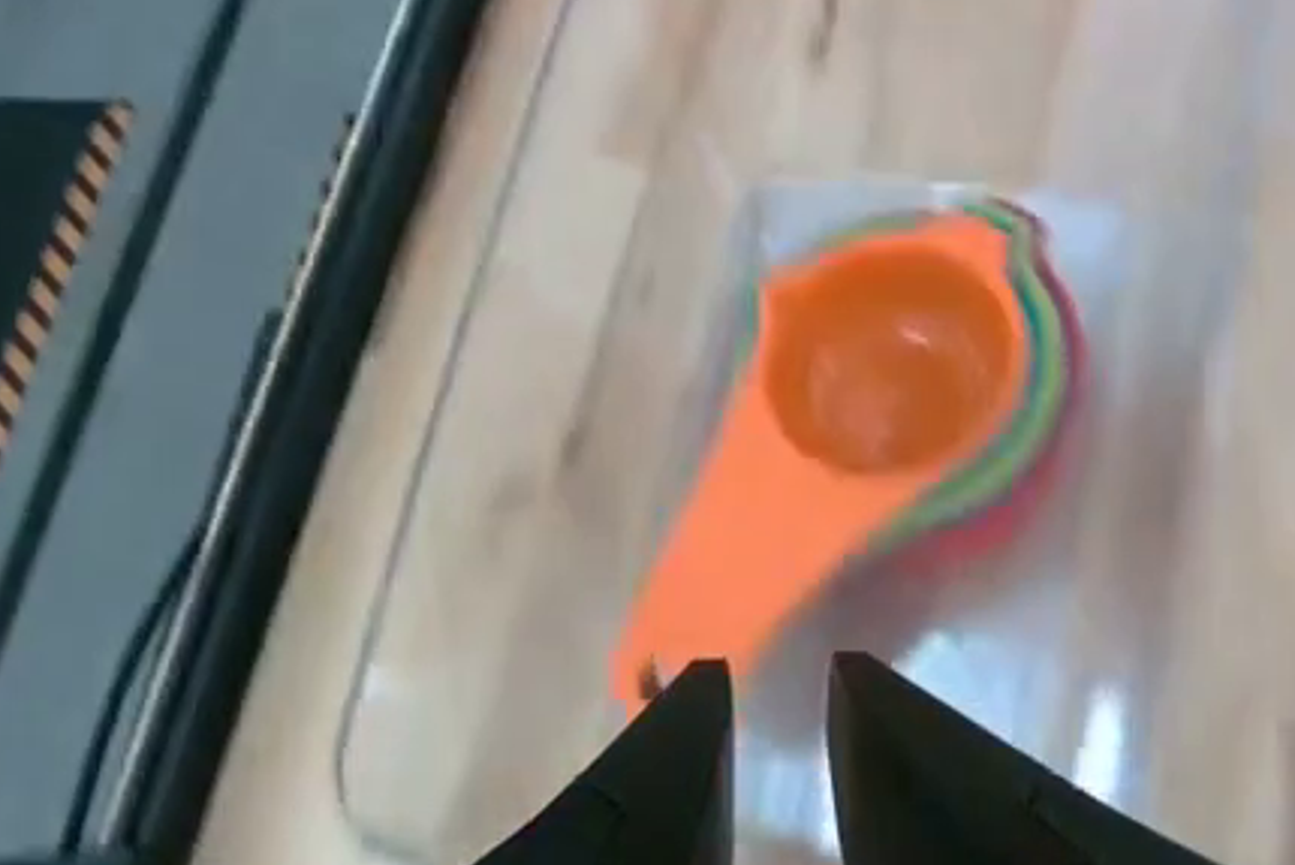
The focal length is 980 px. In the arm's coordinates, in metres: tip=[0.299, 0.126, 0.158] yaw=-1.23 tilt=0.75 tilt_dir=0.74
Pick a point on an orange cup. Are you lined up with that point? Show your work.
Orange cup: pixel (889, 357)
Going straight down, the gripper lands at: (944, 790)
Gap right in the image ≈ 0.003 m
Gap up in the image ≈ 0.095 m
Image right, in the arm's axes = (cos(yaw), sin(yaw)) = (cos(-1.23), sin(-1.23)) = (0.334, -0.942)
Image up, in the arm's axes = (-sin(yaw), cos(yaw)) = (0.942, 0.334)
Move = gap right × image right + gap up × image up = 0.003 × (0.334, -0.942) + 0.095 × (0.942, 0.334) = (0.090, 0.029) m
New position = tip + move = (0.299, 0.126) + (0.090, 0.029) = (0.389, 0.155) m
Length of the move = √(0.090² + 0.029²) = 0.095 m
Lined up (within 0.02 m)? 0.095 ≥ 0.02, so no
